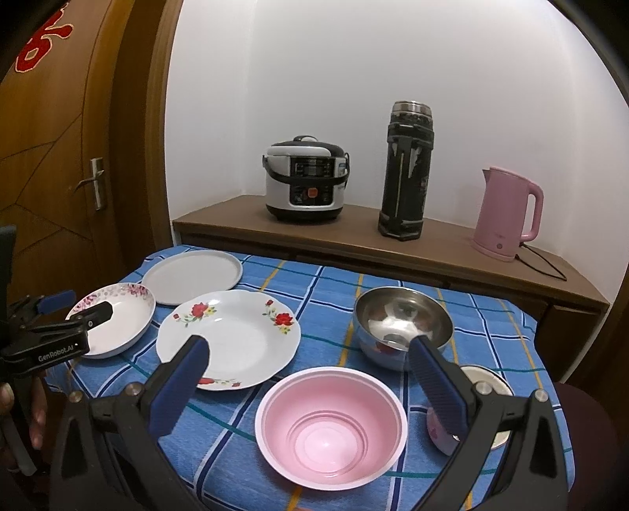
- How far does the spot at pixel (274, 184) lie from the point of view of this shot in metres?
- 0.55 metres
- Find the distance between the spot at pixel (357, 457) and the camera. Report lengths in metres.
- 0.16 metres
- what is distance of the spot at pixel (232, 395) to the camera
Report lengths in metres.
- 0.22 metres
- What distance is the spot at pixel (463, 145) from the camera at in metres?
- 0.62 metres
